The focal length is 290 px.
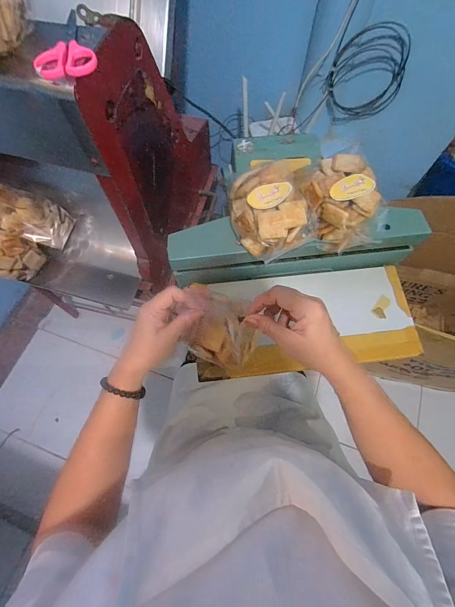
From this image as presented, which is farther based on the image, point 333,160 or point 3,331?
point 3,331

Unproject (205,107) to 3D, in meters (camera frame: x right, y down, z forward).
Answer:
(-0.073, -0.651, 0.971)

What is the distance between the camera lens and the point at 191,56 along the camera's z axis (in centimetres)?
86.5

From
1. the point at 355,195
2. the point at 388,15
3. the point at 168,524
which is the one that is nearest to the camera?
the point at 168,524

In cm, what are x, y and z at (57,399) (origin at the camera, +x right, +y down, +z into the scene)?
(-69.2, 39.0, 118.6)

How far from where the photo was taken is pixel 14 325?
128.6 centimetres

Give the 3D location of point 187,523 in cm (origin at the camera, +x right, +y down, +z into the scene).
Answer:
(-3.2, 17.6, 23.4)

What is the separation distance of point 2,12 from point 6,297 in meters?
1.186

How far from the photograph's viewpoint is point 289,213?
0.402 meters

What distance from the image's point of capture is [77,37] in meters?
0.349

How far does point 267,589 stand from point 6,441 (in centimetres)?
131.2

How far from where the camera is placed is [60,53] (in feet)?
1.083

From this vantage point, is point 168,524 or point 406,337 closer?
point 168,524

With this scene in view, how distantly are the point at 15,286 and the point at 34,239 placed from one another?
2.440 ft

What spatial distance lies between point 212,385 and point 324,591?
0.518m

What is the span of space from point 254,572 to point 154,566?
72mm

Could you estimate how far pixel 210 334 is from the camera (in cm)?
39.8

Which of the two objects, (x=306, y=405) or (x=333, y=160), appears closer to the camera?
(x=333, y=160)

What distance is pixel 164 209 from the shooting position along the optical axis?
27.45 inches

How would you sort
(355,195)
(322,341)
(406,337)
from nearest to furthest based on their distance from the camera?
(322,341)
(355,195)
(406,337)

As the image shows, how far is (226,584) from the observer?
19.6cm

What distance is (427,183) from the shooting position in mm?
1243

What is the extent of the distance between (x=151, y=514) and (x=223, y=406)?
1.385 ft
